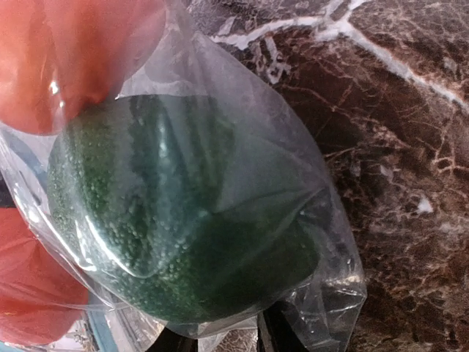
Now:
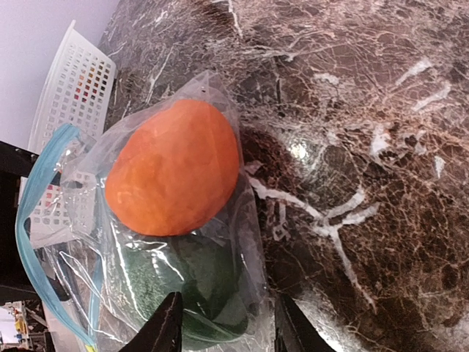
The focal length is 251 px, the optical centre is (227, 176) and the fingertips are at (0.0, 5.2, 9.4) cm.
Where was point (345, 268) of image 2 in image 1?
[385, 63]
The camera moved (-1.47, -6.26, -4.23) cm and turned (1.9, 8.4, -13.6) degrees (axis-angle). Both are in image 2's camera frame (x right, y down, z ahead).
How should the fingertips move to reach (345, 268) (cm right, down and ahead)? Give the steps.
Same point in image 1: (385, 63)
Lens distortion: too large to triangulate
Estimated depth ≈ 10.4 cm
Right of the camera ≈ 5.5 cm
Down from the camera ≈ 4.3 cm
Offset = (right, down, depth) − fingertips = (5.5, 4.3, 10.4) − (0.0, 5.2, 9.4) = (5.5, -0.9, 1.0) cm
Between the fingers? no
